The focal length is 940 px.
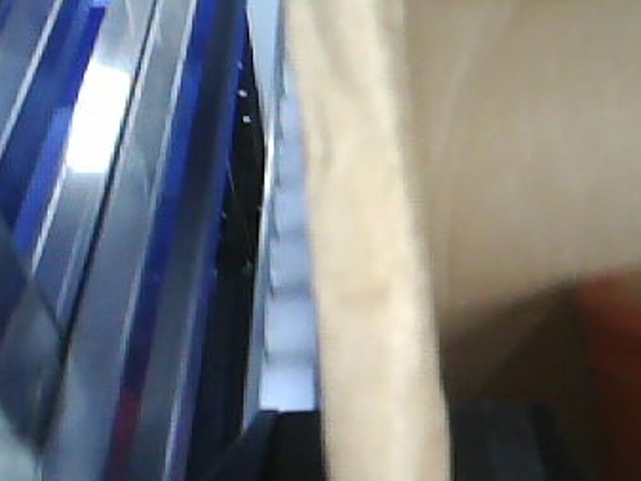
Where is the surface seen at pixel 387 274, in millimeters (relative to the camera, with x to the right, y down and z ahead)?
(5, 3, 77)

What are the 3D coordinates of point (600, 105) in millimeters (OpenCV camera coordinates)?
(77, -37, 252)

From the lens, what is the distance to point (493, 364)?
25.1cm

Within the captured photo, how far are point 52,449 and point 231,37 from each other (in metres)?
0.332

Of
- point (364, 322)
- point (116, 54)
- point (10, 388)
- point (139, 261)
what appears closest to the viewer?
point (364, 322)

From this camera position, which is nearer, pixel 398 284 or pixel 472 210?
pixel 398 284

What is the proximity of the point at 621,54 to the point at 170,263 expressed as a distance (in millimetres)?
281

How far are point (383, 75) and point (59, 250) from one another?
1.254 ft

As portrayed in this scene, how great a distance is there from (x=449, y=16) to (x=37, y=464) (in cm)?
23.2

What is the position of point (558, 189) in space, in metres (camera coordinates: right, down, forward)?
(0.065, -0.014, 0.251)

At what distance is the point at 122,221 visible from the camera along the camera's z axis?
0.458 m

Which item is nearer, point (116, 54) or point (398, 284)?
point (398, 284)

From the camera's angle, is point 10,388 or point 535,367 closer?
point 535,367

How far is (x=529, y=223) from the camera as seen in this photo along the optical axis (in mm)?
252

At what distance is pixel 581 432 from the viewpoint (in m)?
0.246

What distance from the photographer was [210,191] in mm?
531

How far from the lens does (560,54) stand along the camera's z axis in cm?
25.3

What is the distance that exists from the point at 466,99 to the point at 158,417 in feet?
0.718

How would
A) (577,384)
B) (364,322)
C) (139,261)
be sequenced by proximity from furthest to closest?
(139,261) > (577,384) > (364,322)

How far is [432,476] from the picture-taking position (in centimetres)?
7.6

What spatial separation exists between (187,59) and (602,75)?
35.0 cm

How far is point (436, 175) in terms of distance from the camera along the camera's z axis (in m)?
0.255

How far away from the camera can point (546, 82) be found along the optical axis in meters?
0.253
